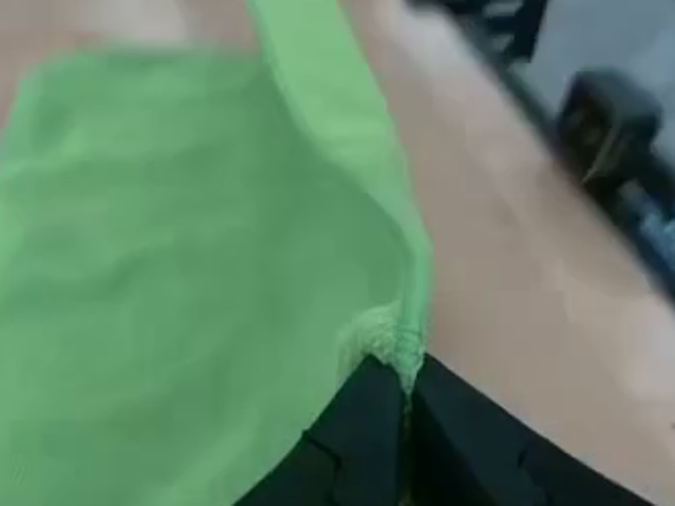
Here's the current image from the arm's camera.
Which is farther from the spot the photo was taken from, the spot at pixel <651, 356> or the spot at pixel <560, 208>?
Answer:
the spot at pixel <560, 208>
Work out how far the spot at pixel <604, 110> is from the spot at pixel <651, 356>.
Answer:
4.8 inches
Based on this photo, what's the distance between the spot at pixel <560, 208> and the spot at pixel <70, 137>?
Answer:
10.6 inches
The spot at pixel <257, 399> or the spot at pixel <604, 110>, which one's closer?
Answer:
the spot at pixel <257, 399>
